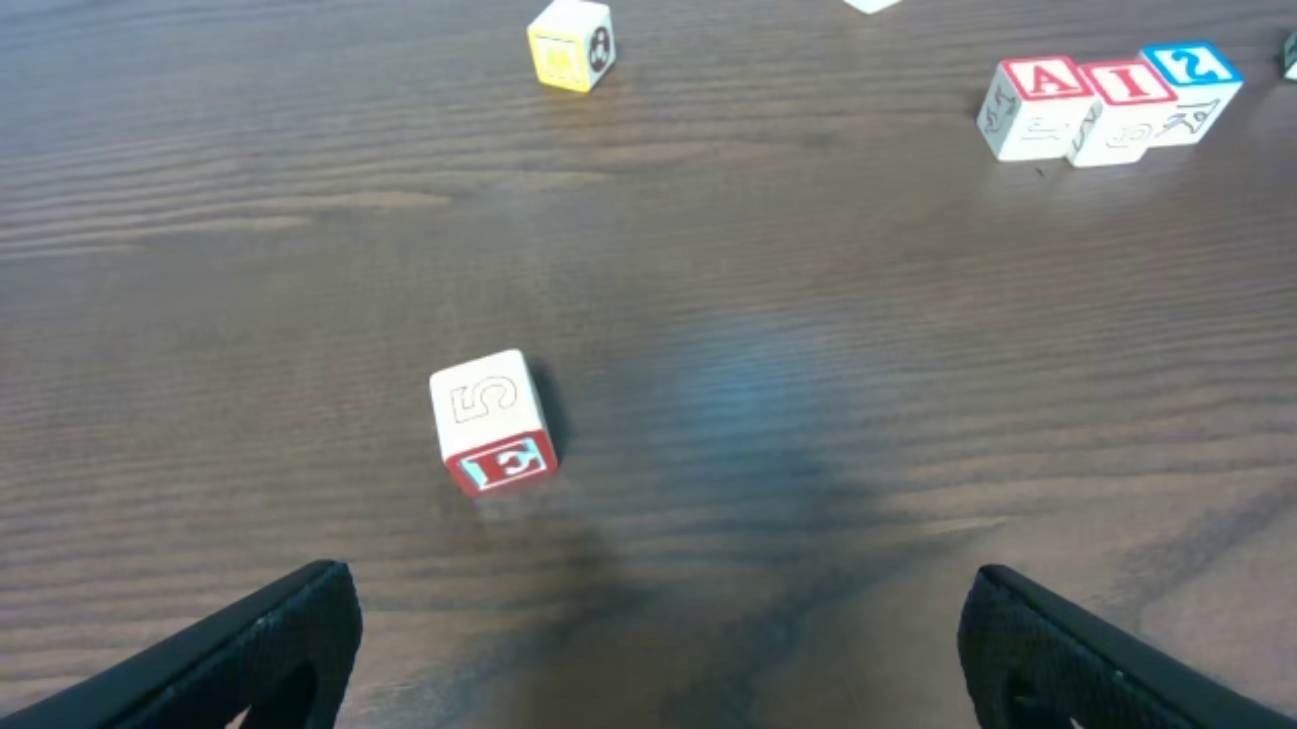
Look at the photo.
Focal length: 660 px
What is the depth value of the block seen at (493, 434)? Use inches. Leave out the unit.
7.4
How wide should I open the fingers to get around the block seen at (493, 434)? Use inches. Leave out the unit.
1.2
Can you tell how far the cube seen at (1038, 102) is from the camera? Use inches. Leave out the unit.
10.3
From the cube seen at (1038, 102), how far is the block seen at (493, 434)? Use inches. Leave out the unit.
9.8
